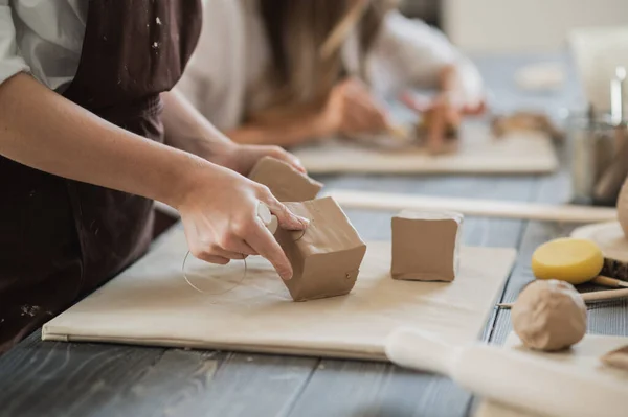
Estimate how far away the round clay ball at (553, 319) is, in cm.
92.2
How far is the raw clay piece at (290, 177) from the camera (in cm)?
125.6
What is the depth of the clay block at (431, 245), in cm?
115.4
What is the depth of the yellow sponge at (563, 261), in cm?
115.9
